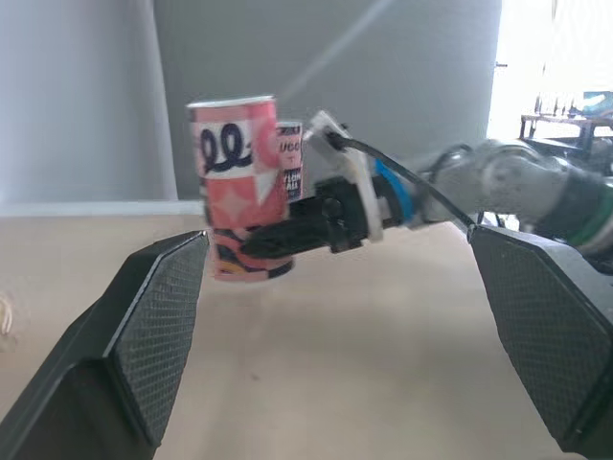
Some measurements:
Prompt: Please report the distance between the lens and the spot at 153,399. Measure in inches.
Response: I'd estimate 3 in.

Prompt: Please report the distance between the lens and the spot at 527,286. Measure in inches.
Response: I'd estimate 3 in.

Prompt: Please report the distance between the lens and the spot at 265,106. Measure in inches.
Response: I'd estimate 12 in.

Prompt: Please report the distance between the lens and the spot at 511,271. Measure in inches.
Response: I'd estimate 3 in.

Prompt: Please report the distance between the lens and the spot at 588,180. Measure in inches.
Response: I'd estimate 11 in.

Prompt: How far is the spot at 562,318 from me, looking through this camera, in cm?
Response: Maybe 7 cm.

